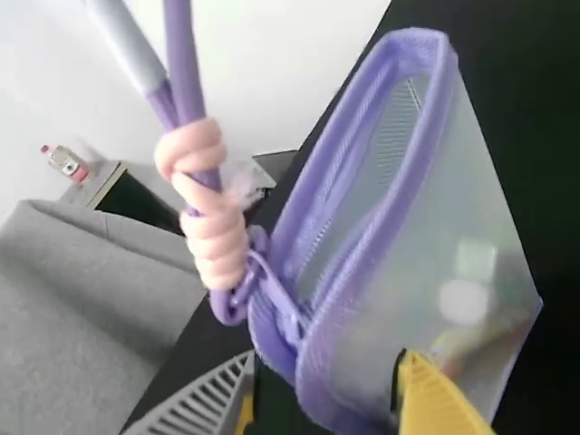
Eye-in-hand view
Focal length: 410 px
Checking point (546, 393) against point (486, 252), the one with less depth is point (486, 252).
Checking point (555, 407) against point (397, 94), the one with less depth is point (397, 94).
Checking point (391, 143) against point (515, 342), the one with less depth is point (391, 143).
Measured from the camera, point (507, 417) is 23cm away.
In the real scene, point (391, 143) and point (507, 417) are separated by 19cm, point to point.
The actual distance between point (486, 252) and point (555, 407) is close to 12cm.
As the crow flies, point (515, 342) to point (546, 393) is 8cm.
